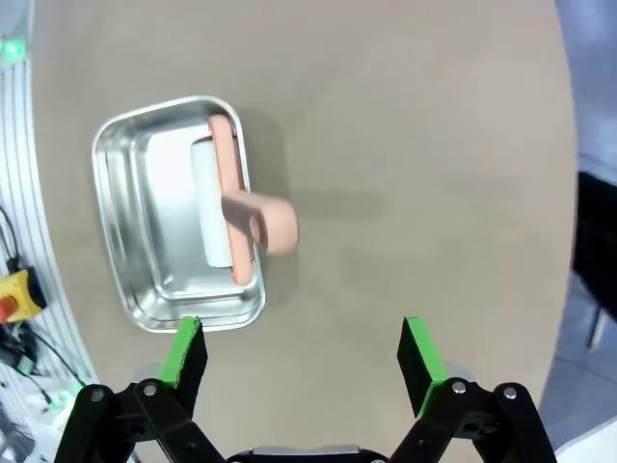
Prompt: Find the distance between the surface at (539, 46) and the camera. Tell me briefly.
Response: Estimated at 0.278 meters.

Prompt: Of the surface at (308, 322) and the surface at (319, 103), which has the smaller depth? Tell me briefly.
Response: The surface at (319, 103) sits closer.

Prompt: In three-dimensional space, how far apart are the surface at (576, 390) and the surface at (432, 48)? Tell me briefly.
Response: ~2.117 meters

